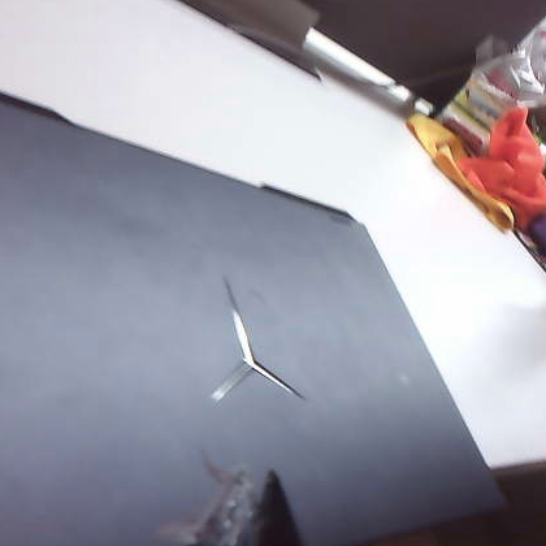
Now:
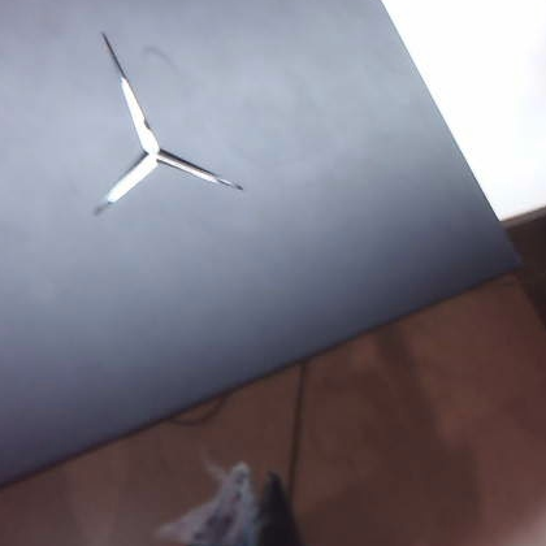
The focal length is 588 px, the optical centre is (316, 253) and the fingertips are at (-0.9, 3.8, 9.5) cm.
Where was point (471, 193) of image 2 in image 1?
[463, 434]
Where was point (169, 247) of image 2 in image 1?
[258, 435]
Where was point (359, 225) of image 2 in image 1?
[385, 444]
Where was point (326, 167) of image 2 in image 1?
[362, 394]
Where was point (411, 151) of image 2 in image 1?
[419, 393]
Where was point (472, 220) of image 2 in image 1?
[466, 457]
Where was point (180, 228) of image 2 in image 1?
[265, 421]
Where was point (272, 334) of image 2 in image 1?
[326, 520]
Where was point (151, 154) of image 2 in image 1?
[248, 363]
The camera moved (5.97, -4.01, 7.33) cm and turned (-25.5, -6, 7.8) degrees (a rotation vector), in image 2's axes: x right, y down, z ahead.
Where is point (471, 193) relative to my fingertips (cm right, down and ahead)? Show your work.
Same point in image 1: (463, 434)
Lens distortion: small
Corrected for the turn = (463, 434) rotated by (25.5, 6, -7.8) degrees = (532, 142)
Disparity in x = 532 - 471 = 61 px
Pixels from centre = 532 - 316 = 216 px
Depth = (focal length · move right - pixels from centre · move ahead) / disparity = (588 · 5.97 - 216 · 7.33) / 61 = (3510.36 - 1583.28) / 61 = 1927.08 / 61 = 31.6 cm
Right of the camera = (x - centre x) · depth / focal length = (471 - 316) · 31.6 / 588 = 8.3 cm
Down from the camera = (y - centre y) · depth / focal length = (193 - 253) · 31.6 / 588 = -3.2 cm
From the fingertips = (right, down, depth) - fingertips = (8.3, -3.2, 31.6) - (-0.9, 3.8, 9.5) = (9.2, -7.0, 22.1) cm
Would closing now pinch that exact spot? no
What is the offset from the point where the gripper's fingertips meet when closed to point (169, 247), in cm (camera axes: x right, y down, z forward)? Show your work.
Same point in image 1: (258, 435)
Lens distortion: small
Corrected for the turn = (258, 435) rotated by (25.5, 6, -7.8) degrees = (328, 169)
Disparity in x = 328 - 169 = 159 px
Pixels from centre = 328 - 316 = 12 px
Depth = (focal length · move right - pixels from centre · move ahead) / disparity = (588 · 5.97 - 12 · 7.33) / 159 = (3510.36 - 87.96) / 159 = 3422.4 / 159 = 21.5 cm
Right of the camera = (x - centre x) · depth / focal length = (169 - 316) · 21.5 / 588 = -5.4 cm
Down from the camera = (y - centre y) · depth / focal length = (247 - 253) · 21.5 / 588 = -0.2 cm
From the fingertips = (right, down, depth) - fingertips = (-5.4, -0.2, 21.5) - (-0.9, 3.8, 9.5) = (-4.5, -4.0, 12.0) cm
Would closing now pinch that exact spot? no
